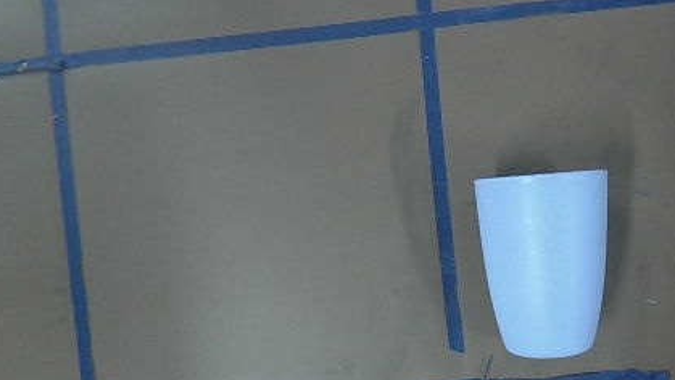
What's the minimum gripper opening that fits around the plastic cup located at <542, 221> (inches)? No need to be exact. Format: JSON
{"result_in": 3}
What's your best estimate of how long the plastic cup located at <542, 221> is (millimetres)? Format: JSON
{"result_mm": 107}
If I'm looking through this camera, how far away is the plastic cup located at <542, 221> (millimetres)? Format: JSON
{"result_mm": 418}
